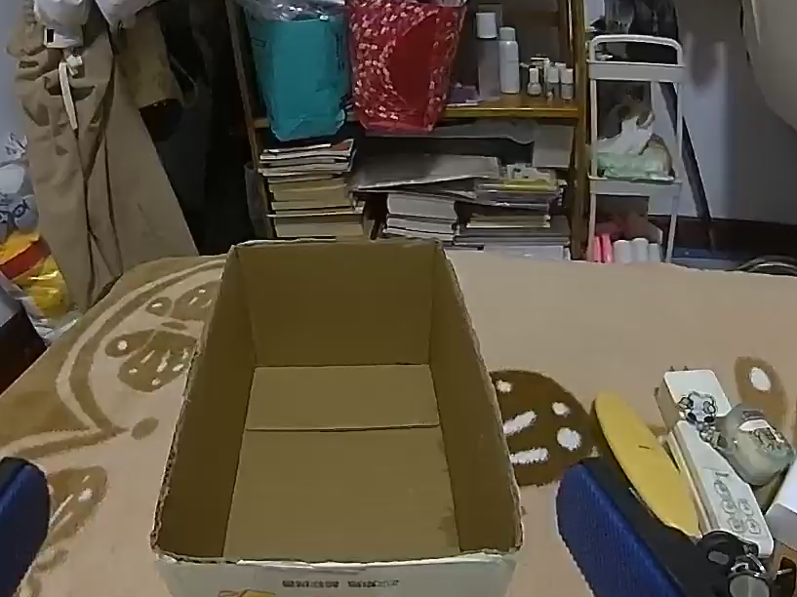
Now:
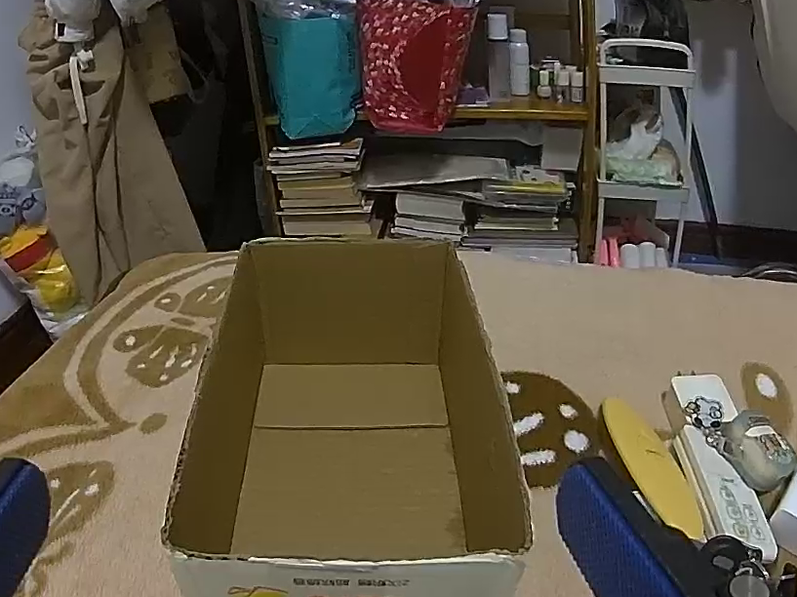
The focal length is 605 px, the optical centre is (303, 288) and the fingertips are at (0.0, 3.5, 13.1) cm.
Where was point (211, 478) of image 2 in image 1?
[201, 482]
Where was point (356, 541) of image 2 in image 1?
[347, 542]
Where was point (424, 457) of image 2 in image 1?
[416, 456]
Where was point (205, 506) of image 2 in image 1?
[195, 510]
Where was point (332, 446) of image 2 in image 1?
[324, 448]
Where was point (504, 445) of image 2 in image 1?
[494, 443]
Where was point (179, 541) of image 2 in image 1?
[169, 546]
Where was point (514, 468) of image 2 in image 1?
[503, 466]
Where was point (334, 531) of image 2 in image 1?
[325, 532]
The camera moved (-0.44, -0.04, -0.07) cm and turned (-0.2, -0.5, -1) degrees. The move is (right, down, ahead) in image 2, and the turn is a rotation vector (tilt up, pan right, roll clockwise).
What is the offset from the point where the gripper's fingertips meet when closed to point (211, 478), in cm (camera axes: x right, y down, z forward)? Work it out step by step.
In image 1: (201, 482)
Lens distortion: small
With the camera's turn undone = (201, 482) rotated by (0.2, 0.5, 1) degrees = (203, 478)
Shift in x = 203 - 211 = -8 px, too small to triangulate
Depth by eye ≈ 29.3 cm
Right of the camera ≈ -4.7 cm
Down from the camera ≈ 9.6 cm
From the fingertips = (right, down, depth) - fingertips = (-4.7, 9.6, 29.3) - (0.0, 3.5, 13.1) = (-4.7, 6.1, 16.2) cm
If I closed now, would that point be between the fingertips? no
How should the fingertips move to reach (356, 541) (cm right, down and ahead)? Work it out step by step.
In image 1: (347, 542)
Lens distortion: too large to triangulate
Depth by eye ≈ 32.3 cm
Right of the camera ≈ 3.0 cm
Down from the camera ≈ 14.5 cm
From the fingertips = (right, down, depth) - fingertips = (3.0, 14.5, 32.3) - (0.0, 3.5, 13.1) = (3.0, 11.0, 19.2) cm
If I closed now, would that point be between the fingertips? no
